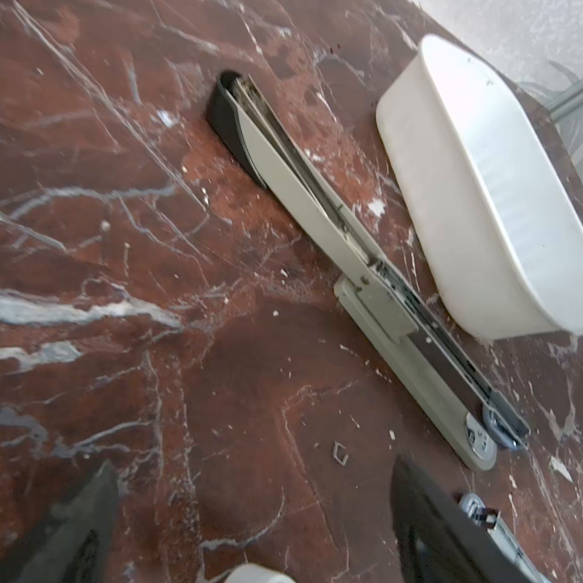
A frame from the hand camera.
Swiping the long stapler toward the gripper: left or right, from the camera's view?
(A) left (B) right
(A) left
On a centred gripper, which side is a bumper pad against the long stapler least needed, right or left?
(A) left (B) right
(A) left
